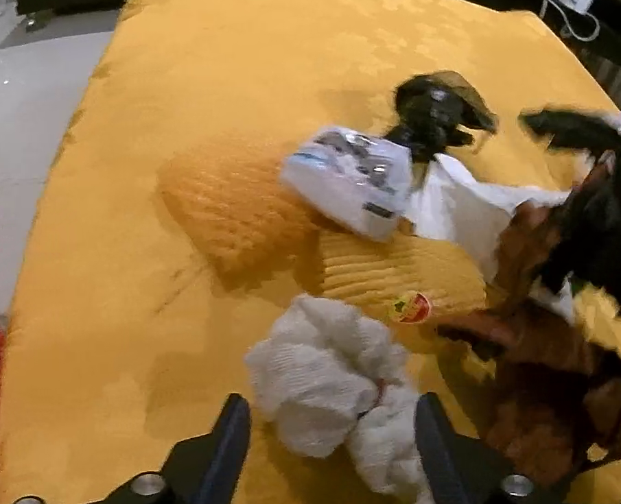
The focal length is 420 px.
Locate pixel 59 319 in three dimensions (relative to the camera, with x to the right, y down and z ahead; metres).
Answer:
(-0.111, 0.027, 0.162)

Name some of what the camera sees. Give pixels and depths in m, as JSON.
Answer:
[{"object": "desk", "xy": [261, 52], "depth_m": 0.309}, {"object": "white rag", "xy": [329, 387], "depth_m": 0.131}]

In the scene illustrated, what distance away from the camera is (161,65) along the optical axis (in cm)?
28.2

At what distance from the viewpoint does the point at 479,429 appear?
0.535 ft

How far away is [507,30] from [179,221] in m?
0.522

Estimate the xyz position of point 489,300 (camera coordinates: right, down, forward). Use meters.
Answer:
(0.084, 0.021, 0.186)

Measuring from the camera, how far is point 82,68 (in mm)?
917

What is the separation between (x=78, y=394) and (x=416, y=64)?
35.4cm

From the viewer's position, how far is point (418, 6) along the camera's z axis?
0.448 metres

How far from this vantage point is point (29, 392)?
0.462ft

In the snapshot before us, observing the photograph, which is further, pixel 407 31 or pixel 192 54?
pixel 407 31

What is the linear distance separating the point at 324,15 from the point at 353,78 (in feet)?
0.403

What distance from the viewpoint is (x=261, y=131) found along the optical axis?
0.823ft

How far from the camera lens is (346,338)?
13.9 centimetres

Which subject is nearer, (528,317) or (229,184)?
(528,317)

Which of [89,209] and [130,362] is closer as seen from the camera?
[130,362]

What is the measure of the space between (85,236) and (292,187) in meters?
0.105

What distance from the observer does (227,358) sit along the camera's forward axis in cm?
16.6
